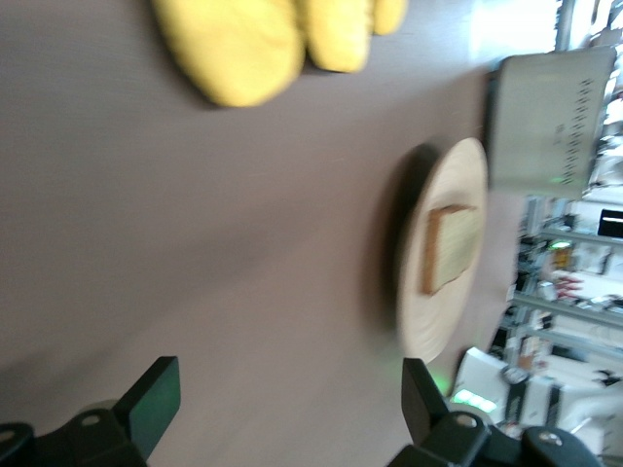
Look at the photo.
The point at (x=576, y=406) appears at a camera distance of 77.1 centimetres.
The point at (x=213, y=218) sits 21.8 centimetres from the camera.
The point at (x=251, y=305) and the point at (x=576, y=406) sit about 83.4 centimetres from each other.
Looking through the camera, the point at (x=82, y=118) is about 15.4 centimetres away.
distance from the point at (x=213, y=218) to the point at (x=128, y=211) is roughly 5.1 centimetres
